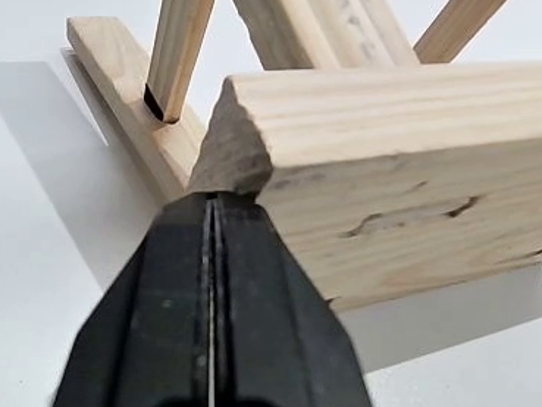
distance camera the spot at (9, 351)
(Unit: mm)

Its depth is about 165 mm.

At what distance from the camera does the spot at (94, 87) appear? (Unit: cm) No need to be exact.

Its depth is about 28 cm.

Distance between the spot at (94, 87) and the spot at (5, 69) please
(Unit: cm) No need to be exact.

That's roughly 6 cm.

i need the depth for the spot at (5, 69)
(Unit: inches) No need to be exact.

About 10 in from the camera.

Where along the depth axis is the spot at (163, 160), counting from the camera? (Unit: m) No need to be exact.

The camera is 0.22 m from the spot at (163, 160).

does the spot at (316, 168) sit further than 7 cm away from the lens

Yes

